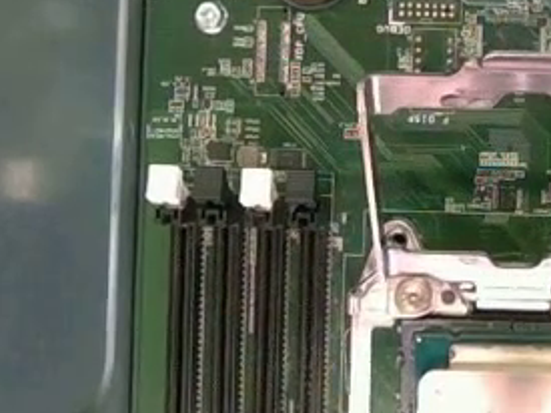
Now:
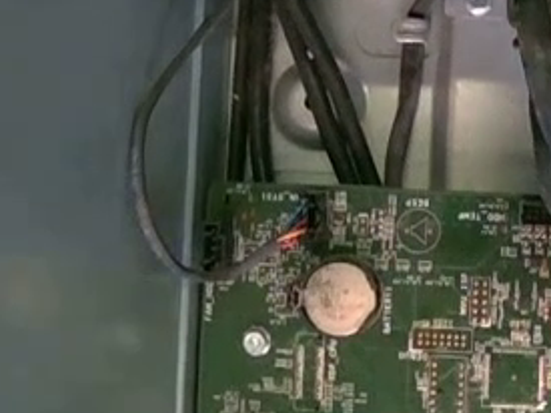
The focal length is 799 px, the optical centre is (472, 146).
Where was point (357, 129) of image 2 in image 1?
out of view
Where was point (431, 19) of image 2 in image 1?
out of view
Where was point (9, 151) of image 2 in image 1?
out of view
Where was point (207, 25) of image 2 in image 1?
out of view
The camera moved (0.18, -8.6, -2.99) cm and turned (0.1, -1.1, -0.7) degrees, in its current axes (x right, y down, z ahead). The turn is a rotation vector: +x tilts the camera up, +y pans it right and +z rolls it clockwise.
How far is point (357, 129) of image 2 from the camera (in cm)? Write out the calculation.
In image 1: out of view, so can't triangulate
Depth ~ 23.4 cm
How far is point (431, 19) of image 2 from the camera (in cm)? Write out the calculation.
In image 1: out of view, so can't triangulate
Depth ~ 23.7 cm
